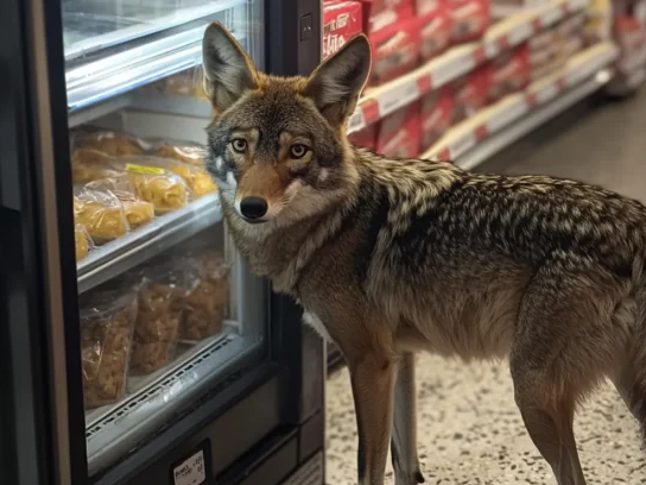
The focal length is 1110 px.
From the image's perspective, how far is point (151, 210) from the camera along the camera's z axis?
8.51 ft

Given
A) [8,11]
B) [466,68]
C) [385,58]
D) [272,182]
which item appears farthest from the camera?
[466,68]

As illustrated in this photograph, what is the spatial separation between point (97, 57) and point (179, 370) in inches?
29.5

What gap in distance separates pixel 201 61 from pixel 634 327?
1.11 meters

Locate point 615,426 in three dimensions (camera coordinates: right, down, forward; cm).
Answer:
(83, 52, 315)

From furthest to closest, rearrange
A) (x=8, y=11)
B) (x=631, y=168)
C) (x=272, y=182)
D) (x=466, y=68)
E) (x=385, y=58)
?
(x=631, y=168)
(x=466, y=68)
(x=385, y=58)
(x=272, y=182)
(x=8, y=11)

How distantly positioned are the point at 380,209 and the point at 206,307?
2.27ft

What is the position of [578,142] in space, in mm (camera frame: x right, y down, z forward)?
(1310, -514, 5676)

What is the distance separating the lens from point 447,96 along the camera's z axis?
4.29 m

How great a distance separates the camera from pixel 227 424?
2.50 metres

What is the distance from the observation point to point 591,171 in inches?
205

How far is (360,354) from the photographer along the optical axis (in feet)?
7.71

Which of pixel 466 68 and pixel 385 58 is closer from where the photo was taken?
pixel 385 58

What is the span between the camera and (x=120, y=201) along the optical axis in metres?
2.56

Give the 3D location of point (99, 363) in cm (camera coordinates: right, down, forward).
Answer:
(-51, 27, 252)

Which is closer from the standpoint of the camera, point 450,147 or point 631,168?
point 450,147

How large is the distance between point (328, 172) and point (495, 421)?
4.11 feet

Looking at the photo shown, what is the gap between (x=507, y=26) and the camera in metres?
4.65

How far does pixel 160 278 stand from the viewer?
2.91 meters

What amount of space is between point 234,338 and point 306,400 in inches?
9.3

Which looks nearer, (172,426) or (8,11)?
(8,11)

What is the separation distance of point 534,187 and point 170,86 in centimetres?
103

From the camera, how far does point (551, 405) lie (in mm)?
2198
